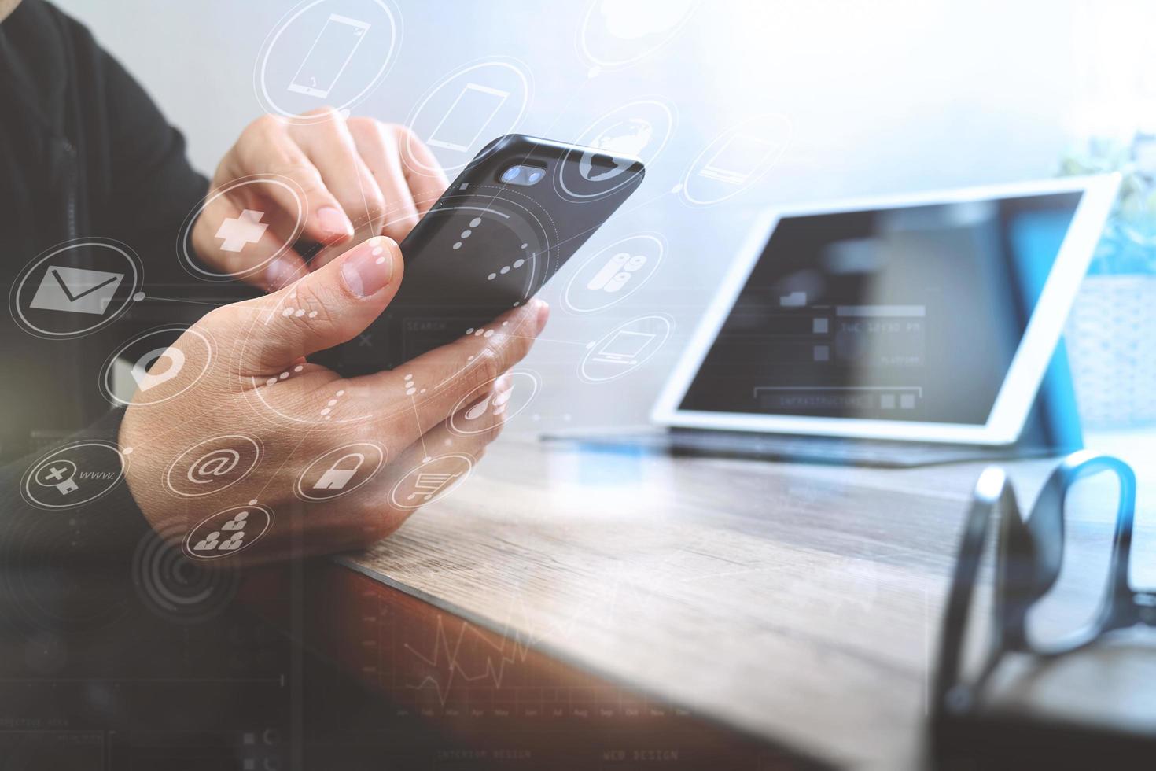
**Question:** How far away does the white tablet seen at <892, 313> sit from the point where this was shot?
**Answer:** 465 mm

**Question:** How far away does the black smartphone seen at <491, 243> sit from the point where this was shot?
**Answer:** 378 mm

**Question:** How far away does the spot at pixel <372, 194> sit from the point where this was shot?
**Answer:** 385 mm

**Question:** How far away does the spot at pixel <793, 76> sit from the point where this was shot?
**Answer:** 393 mm

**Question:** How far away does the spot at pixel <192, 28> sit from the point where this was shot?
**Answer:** 369 mm

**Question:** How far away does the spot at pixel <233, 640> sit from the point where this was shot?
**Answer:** 393 mm

